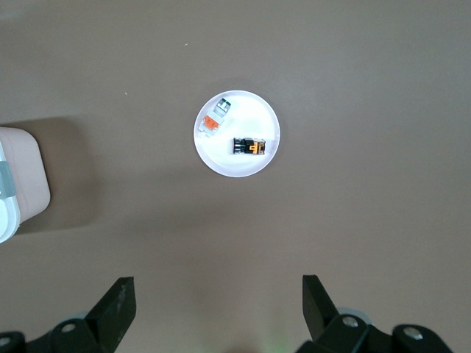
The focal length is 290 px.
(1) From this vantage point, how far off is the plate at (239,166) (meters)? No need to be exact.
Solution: 0.63 m from the camera.
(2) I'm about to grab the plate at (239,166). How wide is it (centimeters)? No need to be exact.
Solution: The plate at (239,166): about 19 cm.
